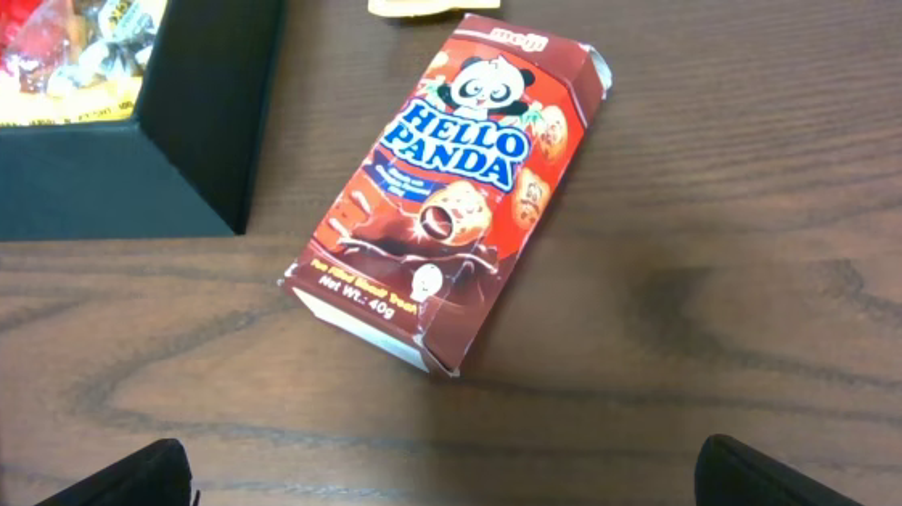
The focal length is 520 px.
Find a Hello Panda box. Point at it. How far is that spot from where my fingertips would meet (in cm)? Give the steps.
Where the fingertips would meet: at (433, 478), depth ≈ 9.5 cm
Hello Panda box: at (397, 273), depth ≈ 17.7 cm
Forward = object depth - fingertip depth = 17.7 - 9.5 = 8.2 cm
Right of the fingertips ≈ -1.2 cm
Down from the fingertips ≈ -3.9 cm
Straight-line distance = √(forward² + right² + down²) = √(8.2² + (-1.2)² + (-3.9)²) = 9.2 cm
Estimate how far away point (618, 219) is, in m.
0.23
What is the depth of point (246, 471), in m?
0.20
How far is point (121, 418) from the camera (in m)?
0.21
